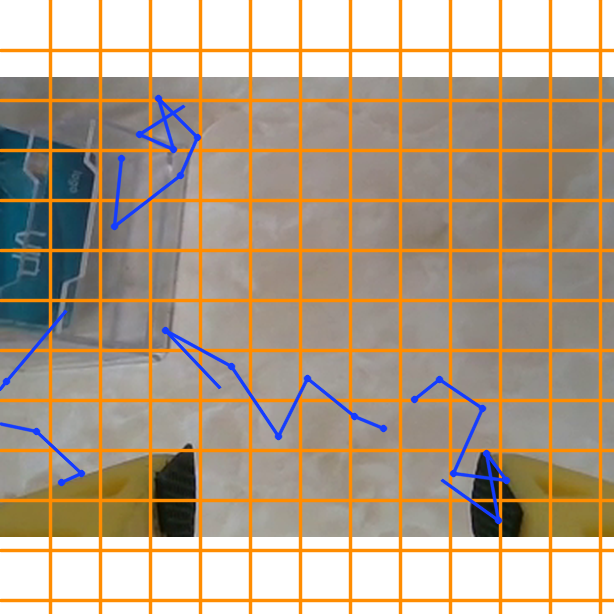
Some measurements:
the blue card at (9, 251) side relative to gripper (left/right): left
